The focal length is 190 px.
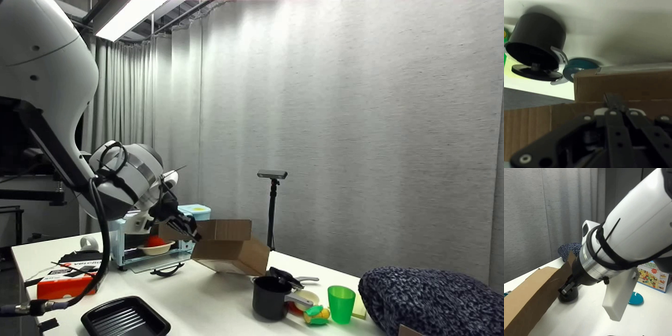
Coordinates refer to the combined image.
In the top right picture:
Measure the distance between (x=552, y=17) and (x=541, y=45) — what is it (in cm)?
8.4

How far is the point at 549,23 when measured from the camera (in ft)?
1.196

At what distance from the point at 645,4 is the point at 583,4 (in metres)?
0.110

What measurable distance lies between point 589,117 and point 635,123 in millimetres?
29

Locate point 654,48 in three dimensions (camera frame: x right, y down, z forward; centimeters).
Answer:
(14.7, -7.9, 41.8)

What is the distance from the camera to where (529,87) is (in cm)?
77.2

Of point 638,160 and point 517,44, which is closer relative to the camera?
point 638,160

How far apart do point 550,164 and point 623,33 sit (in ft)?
1.146

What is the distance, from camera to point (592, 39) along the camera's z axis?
0.428 m

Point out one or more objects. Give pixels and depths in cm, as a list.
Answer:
- dark pot (539, 33): 34.3 cm

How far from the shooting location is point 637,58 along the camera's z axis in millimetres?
461

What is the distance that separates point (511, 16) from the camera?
40.6 cm

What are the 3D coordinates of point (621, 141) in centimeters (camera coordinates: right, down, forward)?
(1.6, 2.8, 9.3)

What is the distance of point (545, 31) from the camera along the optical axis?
35.3 centimetres

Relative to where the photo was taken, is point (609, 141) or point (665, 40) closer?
point (609, 141)

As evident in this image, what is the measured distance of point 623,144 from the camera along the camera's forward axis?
9.1 cm

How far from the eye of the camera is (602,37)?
0.416 meters

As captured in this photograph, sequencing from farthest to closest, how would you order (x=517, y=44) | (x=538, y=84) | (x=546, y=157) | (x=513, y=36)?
(x=538, y=84)
(x=517, y=44)
(x=513, y=36)
(x=546, y=157)
